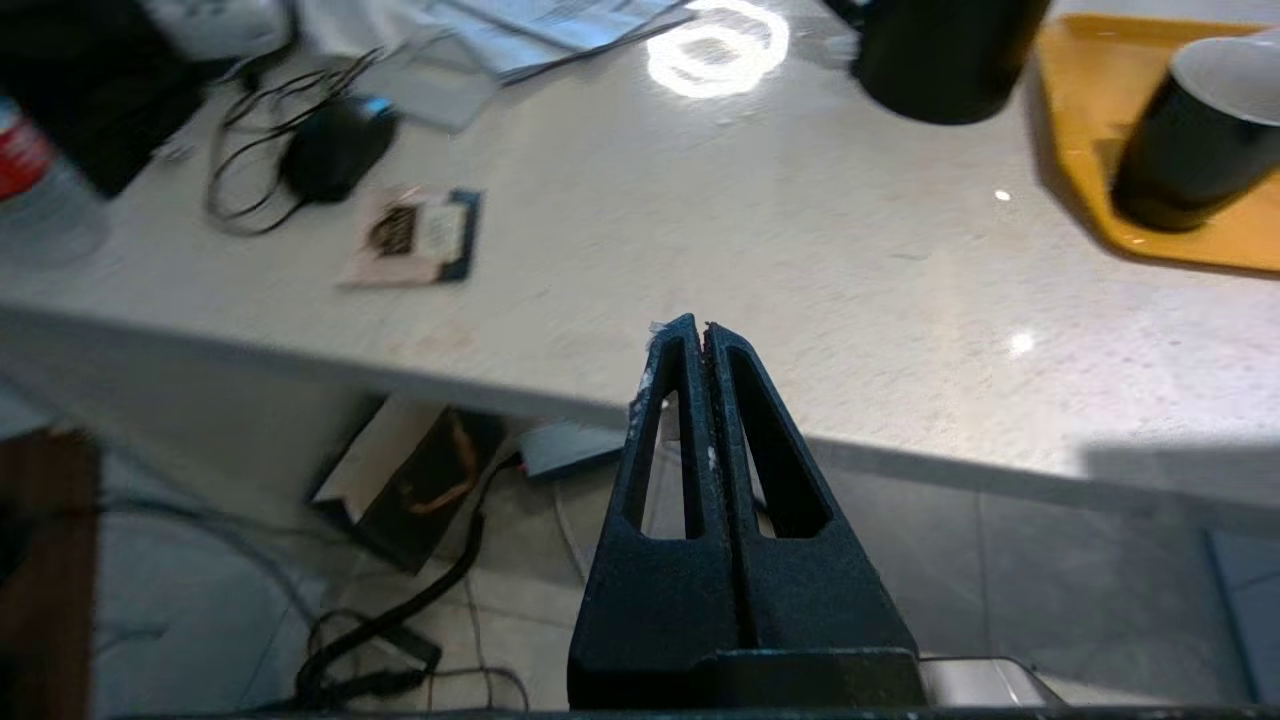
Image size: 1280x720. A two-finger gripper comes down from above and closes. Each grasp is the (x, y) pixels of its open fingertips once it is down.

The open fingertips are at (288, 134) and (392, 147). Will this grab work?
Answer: No

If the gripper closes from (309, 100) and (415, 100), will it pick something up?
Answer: No

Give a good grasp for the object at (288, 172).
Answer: [[262, 182], [378, 181]]

